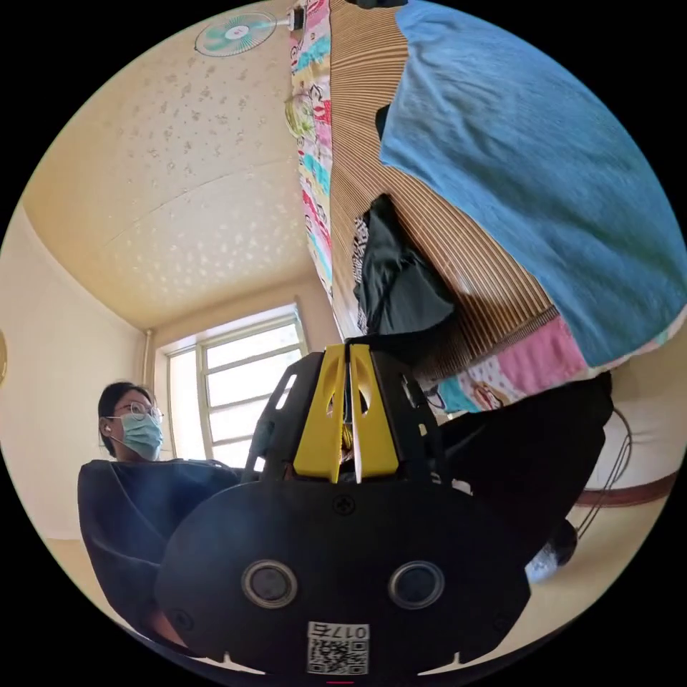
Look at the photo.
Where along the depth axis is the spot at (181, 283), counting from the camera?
The depth of the spot at (181, 283) is 169 cm.
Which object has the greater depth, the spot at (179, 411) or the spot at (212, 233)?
Between the spot at (179, 411) and the spot at (212, 233), the more distant from the lens is the spot at (179, 411).
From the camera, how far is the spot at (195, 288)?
From the viewpoint of this photo, the spot at (195, 288) is 182 cm away.
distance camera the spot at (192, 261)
The camera sees the spot at (192, 261) at a depth of 152 cm.
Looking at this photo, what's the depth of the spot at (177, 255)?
The spot at (177, 255) is at a depth of 138 cm.
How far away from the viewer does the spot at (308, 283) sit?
From the lens, the spot at (308, 283) is about 227 cm away.
